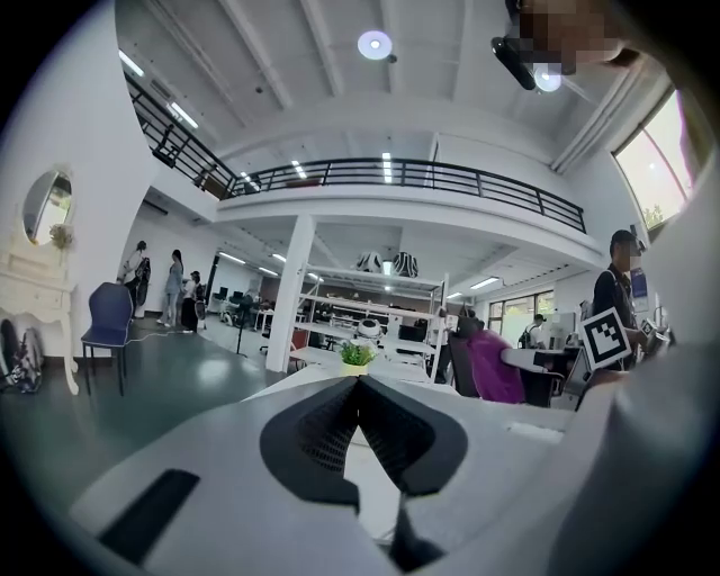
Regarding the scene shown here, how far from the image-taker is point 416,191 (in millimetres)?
2035

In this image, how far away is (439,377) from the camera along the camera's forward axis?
2.437m

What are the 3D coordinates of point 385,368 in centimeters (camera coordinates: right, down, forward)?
(38.6, 110.4, 221.5)

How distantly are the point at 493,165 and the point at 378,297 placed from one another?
5476 millimetres

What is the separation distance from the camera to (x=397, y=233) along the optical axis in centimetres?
307.7

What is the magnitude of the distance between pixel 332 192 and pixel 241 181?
10.134ft

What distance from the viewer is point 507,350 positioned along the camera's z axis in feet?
0.683

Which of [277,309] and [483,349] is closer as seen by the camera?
[483,349]

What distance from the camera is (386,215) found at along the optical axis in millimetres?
2148

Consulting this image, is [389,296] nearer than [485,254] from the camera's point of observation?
No

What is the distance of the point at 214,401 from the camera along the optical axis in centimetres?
115.2

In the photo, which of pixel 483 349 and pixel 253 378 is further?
pixel 253 378

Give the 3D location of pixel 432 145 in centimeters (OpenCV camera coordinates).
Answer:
(193.8, -372.1, 339.2)

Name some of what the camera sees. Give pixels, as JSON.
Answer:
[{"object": "tabletop", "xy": [338, 377]}]

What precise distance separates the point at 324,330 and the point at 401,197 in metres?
2.058

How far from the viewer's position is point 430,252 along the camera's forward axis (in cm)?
337.9

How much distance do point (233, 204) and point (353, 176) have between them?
97.72 inches

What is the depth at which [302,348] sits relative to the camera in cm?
264.9
